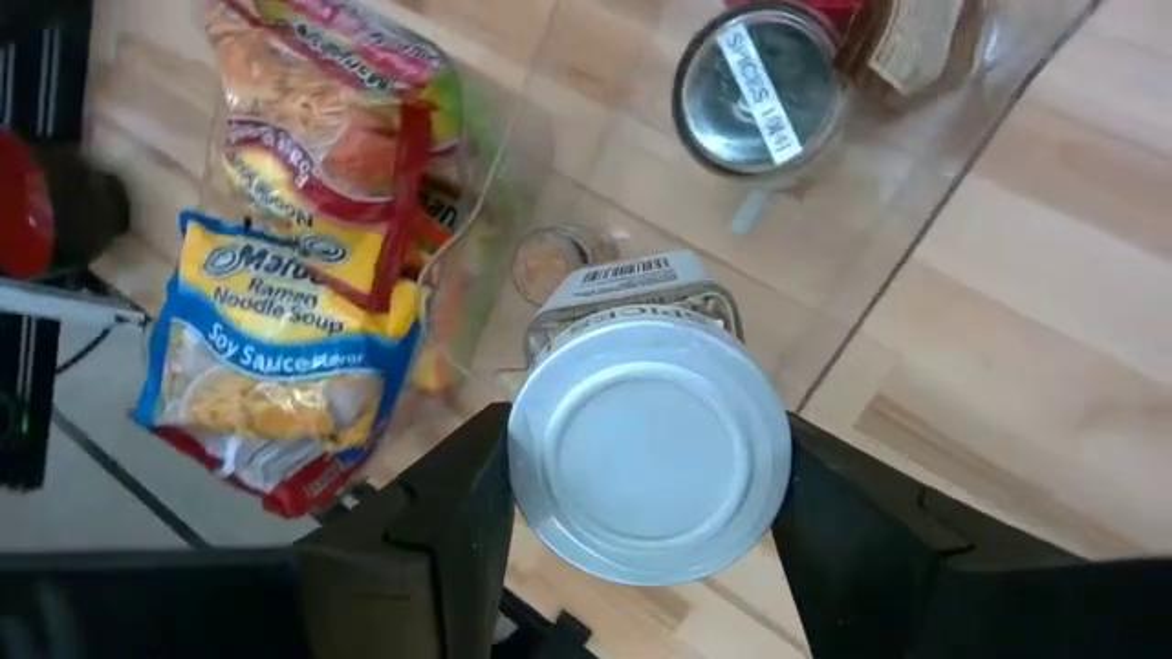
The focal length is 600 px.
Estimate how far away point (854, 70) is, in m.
0.18
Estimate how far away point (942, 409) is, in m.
0.29
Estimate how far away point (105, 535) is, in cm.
231.3
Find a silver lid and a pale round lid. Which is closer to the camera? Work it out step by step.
Silver lid: pixel (759, 94), depth ≈ 18.9 cm
Pale round lid: pixel (649, 427), depth ≈ 9.1 cm
Comparison: 9.1 < 18.9
Answer: pale round lid
